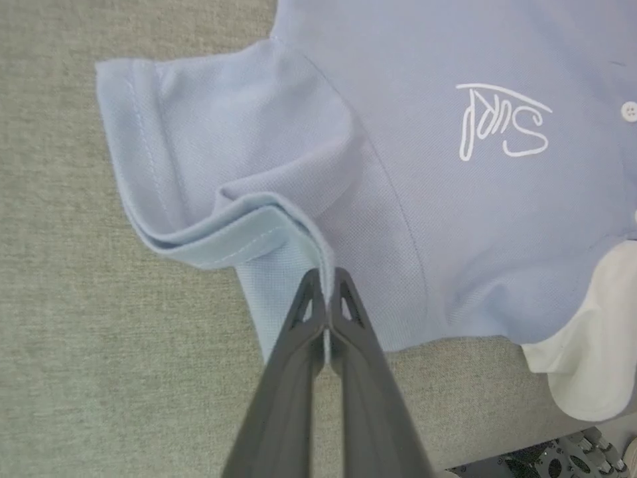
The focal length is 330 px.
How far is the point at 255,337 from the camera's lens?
5.16 inches

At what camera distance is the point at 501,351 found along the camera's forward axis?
0.551ft

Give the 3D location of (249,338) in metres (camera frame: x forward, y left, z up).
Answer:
(0.131, 0.027, -0.039)

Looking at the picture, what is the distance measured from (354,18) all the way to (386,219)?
0.086 m

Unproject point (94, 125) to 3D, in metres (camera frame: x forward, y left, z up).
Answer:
(0.116, 0.078, 0.040)

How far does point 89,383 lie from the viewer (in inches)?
4.73

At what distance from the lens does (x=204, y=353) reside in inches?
5.02

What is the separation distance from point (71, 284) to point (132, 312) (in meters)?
0.022

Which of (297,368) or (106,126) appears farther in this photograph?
(106,126)

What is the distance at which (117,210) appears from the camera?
0.118 metres

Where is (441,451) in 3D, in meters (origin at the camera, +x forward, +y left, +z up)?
(0.166, -0.063, -0.109)

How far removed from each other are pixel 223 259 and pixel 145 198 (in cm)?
3.2

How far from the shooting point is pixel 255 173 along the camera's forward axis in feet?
0.398

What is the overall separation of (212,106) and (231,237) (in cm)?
5.0

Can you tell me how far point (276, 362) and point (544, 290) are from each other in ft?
0.400

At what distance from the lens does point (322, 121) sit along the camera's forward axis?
5.02 inches

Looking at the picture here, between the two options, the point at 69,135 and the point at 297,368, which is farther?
the point at 69,135

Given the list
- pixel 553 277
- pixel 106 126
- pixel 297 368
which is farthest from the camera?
pixel 553 277

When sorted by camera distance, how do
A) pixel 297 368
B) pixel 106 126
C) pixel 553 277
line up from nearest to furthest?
pixel 297 368 → pixel 106 126 → pixel 553 277

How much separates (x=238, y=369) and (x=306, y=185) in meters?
0.076

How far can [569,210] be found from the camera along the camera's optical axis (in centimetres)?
16.1

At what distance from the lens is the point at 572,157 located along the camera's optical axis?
0.165 metres
